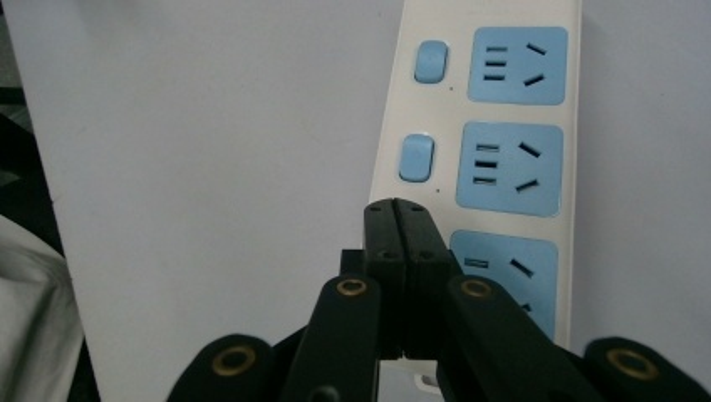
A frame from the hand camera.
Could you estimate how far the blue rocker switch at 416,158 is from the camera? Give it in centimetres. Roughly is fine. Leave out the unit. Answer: 14
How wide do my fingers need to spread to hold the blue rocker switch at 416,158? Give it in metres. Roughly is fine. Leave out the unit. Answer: 0.01
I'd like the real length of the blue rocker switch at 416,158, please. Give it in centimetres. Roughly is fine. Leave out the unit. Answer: 2
